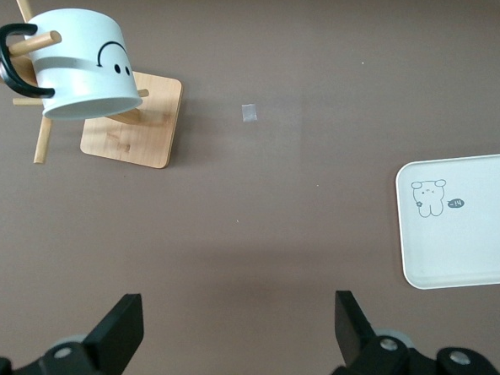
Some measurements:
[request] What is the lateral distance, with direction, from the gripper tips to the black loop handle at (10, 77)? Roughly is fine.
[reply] 192 mm to the left.
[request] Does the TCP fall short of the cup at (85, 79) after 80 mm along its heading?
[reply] Yes.
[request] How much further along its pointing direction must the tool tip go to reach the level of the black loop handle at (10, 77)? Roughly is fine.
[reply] Roughly 109 mm.
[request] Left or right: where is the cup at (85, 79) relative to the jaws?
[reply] Left.
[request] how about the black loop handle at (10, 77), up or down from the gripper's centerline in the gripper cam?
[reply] Up.
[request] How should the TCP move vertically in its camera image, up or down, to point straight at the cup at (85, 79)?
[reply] Up.
